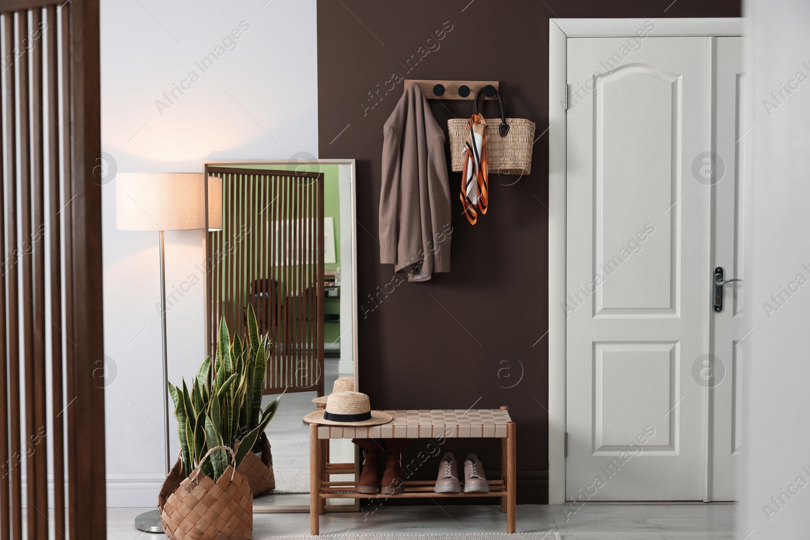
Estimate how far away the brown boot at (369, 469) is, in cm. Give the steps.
Edge pixels: (367, 438), (367, 493)
Real span ≈ 24.1 cm
Span in the image = 493 − 438 = 55 px
Focal length ≈ 610 px
Distance from the camera = focal length × real span / span in the image = 610 × 24.1 / 55 = 267.3 cm
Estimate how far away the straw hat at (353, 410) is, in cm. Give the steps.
Edge pixels: (304, 417), (392, 419)
Real span ≈ 37.1 cm
Span in the image = √((392 − 304)² + (419 − 417)²) = 88 px
Distance from the camera = focal length × real span / span in the image = 610 × 37.1 / 88 = 257.2 cm
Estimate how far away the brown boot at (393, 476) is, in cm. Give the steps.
Edge pixels: (393, 454), (393, 494)
Real span ≈ 17.2 cm
Span in the image = 494 − 454 = 40 px
Distance from the camera = focal length × real span / span in the image = 610 × 17.2 / 40 = 262.3 cm
